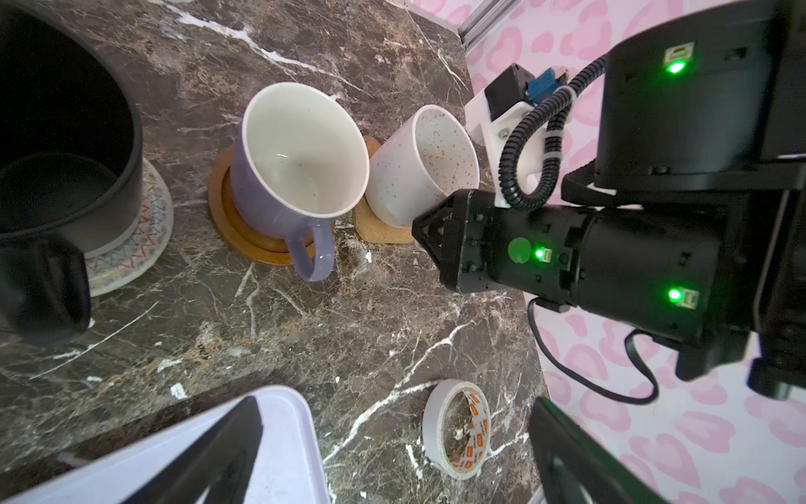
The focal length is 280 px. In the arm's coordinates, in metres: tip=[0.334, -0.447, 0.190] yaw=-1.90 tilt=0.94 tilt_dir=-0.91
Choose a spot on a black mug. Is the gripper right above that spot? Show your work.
Black mug: pixel (71, 132)
Going straight down, the gripper lands at: (257, 370)
Error right in the picture ≈ -0.125 m
Error up in the picture ≈ 0.132 m
Picture right, in the arm's axes = (cos(yaw), sin(yaw)) = (cos(-1.90), sin(-1.90)) = (-0.323, -0.946)
Picture up, in the arm's axes = (-sin(yaw), cos(yaw)) = (0.946, -0.323)
Move = error right × picture right + error up × picture up = -0.125 × (-0.323, -0.946) + 0.132 × (0.946, -0.323) = (0.165, 0.076) m
Target = tip + move = (0.334, -0.447) + (0.165, 0.076) = (0.499, -0.371) m
Length of the move = √(0.165² + 0.076²) = 0.182 m
Lined up (within 0.02 m)? 0.182 ≥ 0.02, so no
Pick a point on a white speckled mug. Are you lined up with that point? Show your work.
White speckled mug: pixel (407, 181)
Going straight down, the gripper lands at: (257, 370)
Error right in the picture ≈ 0.085 m
Error up in the picture ≈ 0.147 m
Picture right, in the arm's axes = (cos(yaw), sin(yaw)) = (cos(-1.90), sin(-1.90)) = (-0.323, -0.946)
Picture up, in the arm's axes = (-sin(yaw), cos(yaw)) = (0.946, -0.323)
Move = error right × picture right + error up × picture up = 0.085 × (-0.323, -0.946) + 0.147 × (0.946, -0.323) = (0.112, -0.128) m
Target = tip + move = (0.334, -0.447) + (0.112, -0.128) = (0.446, -0.575) m
Length of the move = √(0.112² + (-0.128)²) = 0.170 m
Lined up (within 0.02 m)? 0.170 ≥ 0.02, so no
